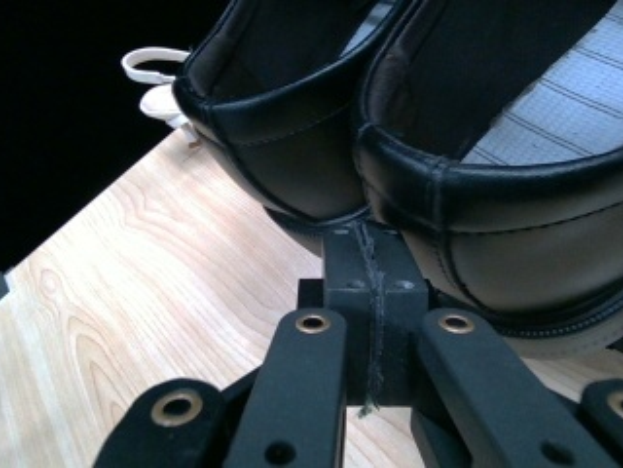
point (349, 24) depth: 8 in
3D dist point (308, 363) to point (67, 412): 14 in
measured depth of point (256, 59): 7 in
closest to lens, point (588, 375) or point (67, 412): point (588, 375)
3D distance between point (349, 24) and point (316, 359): 7 in
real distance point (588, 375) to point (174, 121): 16 in
